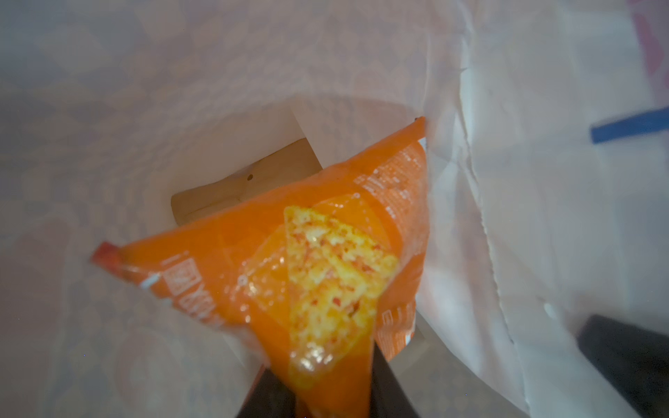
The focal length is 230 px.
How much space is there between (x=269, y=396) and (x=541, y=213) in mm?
104

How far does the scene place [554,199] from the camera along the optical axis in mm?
78

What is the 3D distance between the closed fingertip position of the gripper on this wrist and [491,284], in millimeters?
84

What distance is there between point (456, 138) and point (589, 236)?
52 mm

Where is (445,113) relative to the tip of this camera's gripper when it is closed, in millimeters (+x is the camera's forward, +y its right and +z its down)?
(5, 51, -89)

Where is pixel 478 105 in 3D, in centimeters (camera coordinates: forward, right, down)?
(8.7, 5.7, -3.6)

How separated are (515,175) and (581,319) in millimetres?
51

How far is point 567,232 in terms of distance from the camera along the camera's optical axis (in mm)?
77

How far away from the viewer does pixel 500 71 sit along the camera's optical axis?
0.078 metres

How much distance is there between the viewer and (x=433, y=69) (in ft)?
0.304

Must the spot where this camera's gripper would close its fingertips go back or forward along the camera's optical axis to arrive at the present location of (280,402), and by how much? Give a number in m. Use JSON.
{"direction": "back", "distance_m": 0.033}

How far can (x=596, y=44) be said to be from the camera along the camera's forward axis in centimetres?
6.1

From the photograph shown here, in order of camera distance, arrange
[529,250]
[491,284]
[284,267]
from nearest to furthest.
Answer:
[284,267] < [529,250] < [491,284]

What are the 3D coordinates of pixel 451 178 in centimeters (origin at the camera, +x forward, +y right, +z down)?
(10.9, 5.8, -1.3)

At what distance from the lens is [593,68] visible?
0.204ft

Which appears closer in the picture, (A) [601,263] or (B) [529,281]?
(A) [601,263]

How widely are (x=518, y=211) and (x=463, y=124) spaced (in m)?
0.038

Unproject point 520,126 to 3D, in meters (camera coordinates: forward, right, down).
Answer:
(0.079, 0.066, -0.026)

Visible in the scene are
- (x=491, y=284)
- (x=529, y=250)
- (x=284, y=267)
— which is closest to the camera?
(x=284, y=267)

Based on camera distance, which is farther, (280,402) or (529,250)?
(529,250)

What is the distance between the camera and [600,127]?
0.064 metres

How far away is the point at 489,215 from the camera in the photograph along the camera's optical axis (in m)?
0.100

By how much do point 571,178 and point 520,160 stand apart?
0.015m

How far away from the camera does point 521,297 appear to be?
0.099 m

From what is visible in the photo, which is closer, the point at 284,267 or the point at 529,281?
the point at 284,267

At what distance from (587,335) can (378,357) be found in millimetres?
74
